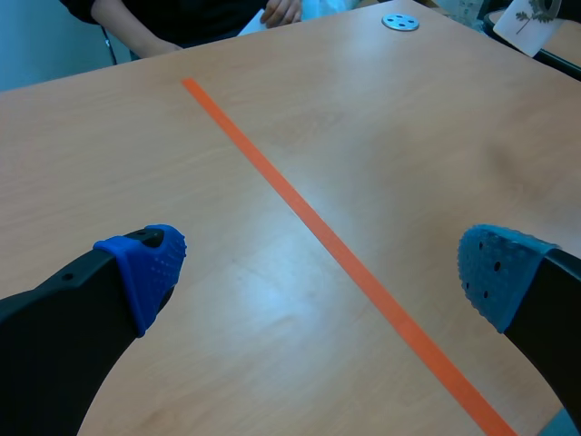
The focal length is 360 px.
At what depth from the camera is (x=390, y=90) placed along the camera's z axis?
0.527 metres

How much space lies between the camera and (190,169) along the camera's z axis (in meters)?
0.412

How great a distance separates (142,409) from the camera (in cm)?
26.5

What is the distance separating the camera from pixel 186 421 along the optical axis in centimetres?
26.2

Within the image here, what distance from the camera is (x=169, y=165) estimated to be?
1.355ft

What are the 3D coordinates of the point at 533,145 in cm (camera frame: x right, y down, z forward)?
(31.9, -10.5, 47.0)

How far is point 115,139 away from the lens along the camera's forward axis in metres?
0.435

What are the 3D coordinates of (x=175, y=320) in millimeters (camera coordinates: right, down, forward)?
(-101, 82, 307)

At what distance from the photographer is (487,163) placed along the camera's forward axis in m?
0.444

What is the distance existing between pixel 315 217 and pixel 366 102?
22.4cm

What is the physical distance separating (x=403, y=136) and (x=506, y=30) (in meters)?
0.154

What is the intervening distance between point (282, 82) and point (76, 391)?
1.684 feet

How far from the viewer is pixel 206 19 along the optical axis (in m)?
0.818

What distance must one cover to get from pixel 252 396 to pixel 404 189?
272 mm

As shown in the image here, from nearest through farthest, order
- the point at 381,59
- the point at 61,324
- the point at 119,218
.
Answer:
the point at 61,324
the point at 119,218
the point at 381,59

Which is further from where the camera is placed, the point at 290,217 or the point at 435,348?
the point at 290,217

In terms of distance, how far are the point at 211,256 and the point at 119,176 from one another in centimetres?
15.4

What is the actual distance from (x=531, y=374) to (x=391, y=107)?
36.3 cm

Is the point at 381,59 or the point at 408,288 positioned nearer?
the point at 408,288

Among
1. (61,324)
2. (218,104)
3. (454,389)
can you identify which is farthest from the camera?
(218,104)

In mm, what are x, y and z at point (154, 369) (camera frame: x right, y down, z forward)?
(-110, 115, 282)

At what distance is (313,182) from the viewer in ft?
1.346

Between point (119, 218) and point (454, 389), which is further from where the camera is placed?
point (119, 218)
